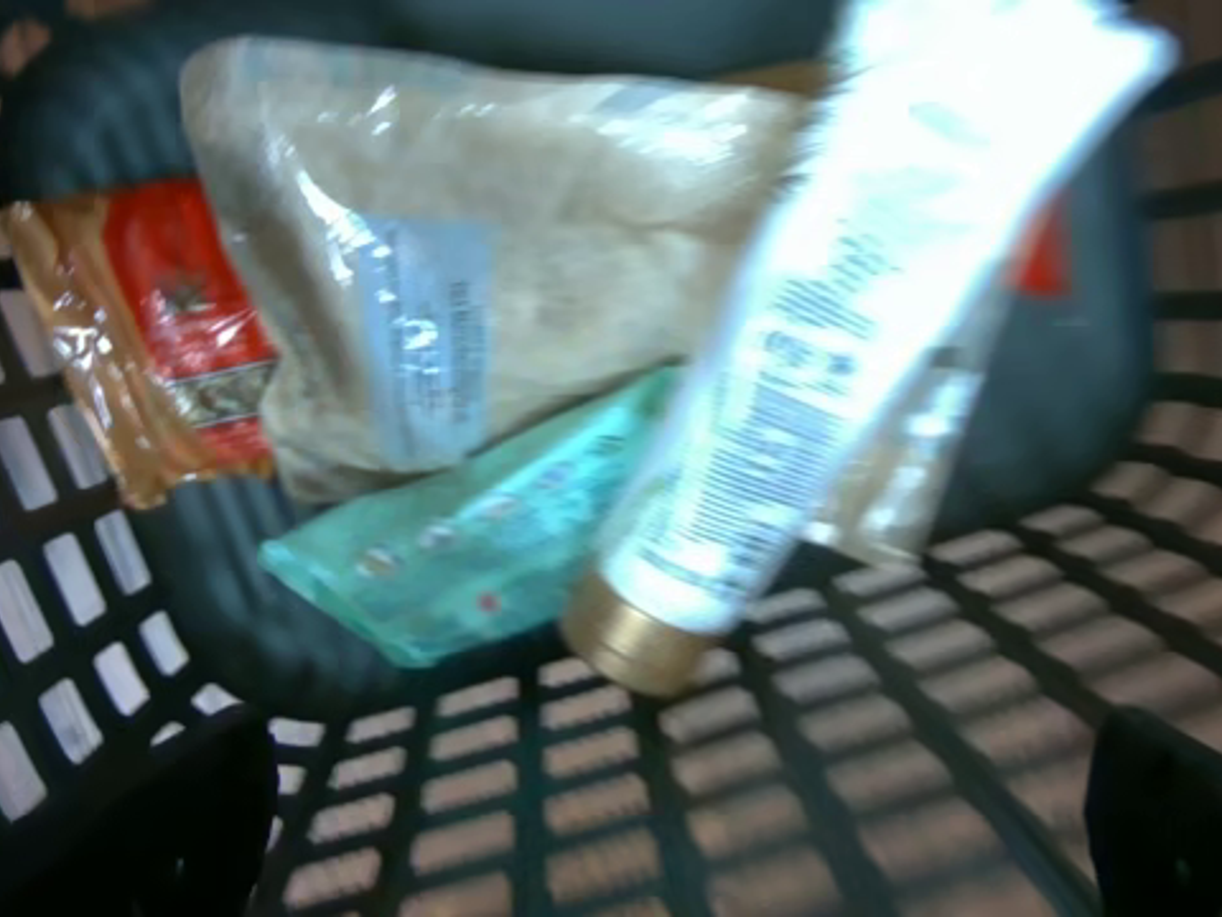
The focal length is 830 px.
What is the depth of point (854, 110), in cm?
17.6
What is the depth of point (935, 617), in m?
0.263
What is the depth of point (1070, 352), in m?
0.304
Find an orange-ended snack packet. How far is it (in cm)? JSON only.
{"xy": [164, 352], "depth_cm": 25.3}
